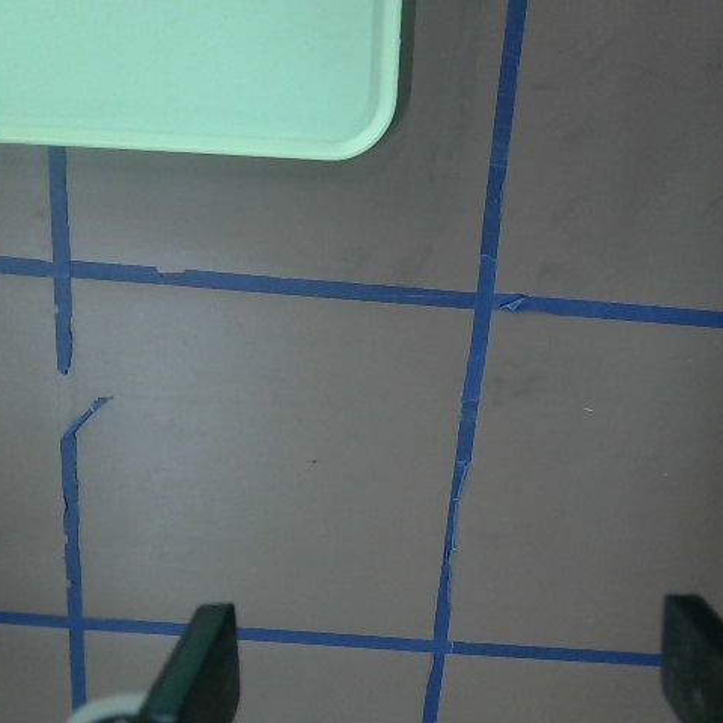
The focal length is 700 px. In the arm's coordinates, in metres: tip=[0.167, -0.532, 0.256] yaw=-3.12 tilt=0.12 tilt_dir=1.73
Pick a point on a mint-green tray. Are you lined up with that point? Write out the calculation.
Mint-green tray: pixel (288, 79)
Going straight down, the gripper lands at: (408, 364)
Error right in the image ≈ -0.062 m
Error up in the image ≈ 0.160 m
Image right, in the arm's axes = (cos(yaw), sin(yaw)) = (cos(-3.12), sin(-3.12)) = (-1.000, -0.022)
Image up, in the arm's axes = (-sin(yaw), cos(yaw)) = (0.022, -1.000)
Move = error right × image right + error up × image up = -0.062 × (-1.000, -0.022) + 0.160 × (0.022, -1.000) = (0.066, -0.159) m
Target = tip + move = (0.167, -0.532) + (0.066, -0.159) = (0.233, -0.691) m
Length of the move = √(0.066² + (-0.159)²) = 0.172 m
Lined up (within 0.02 m)? 0.172 ≥ 0.02, so no
